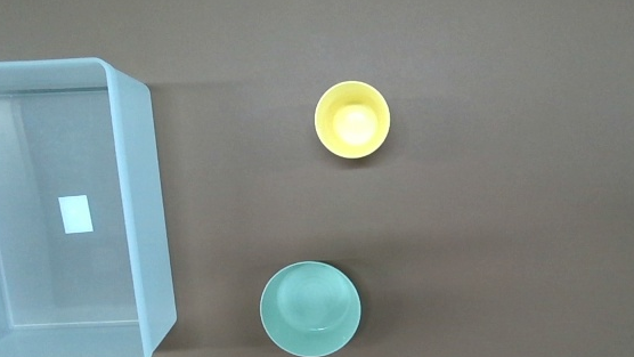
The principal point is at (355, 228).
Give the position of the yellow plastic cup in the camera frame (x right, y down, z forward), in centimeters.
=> (-0.6, -13.5, 52.6)
